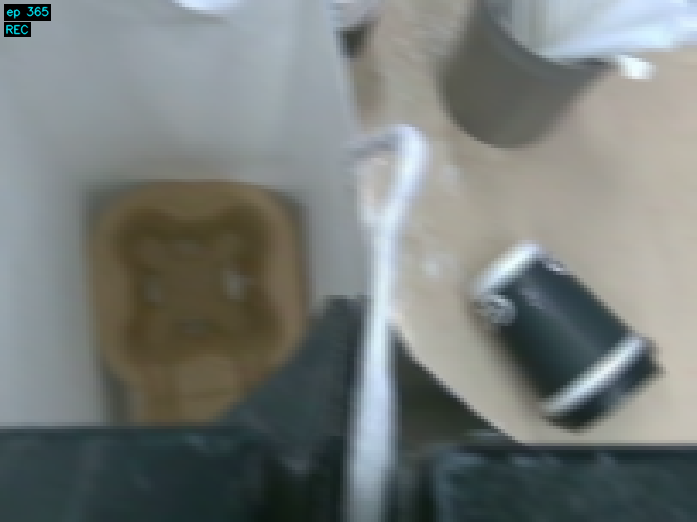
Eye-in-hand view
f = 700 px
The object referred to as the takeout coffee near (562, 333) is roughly 12.0 cm long.
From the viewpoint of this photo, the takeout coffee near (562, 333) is 45.5 cm away.
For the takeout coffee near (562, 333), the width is 7.1 cm.
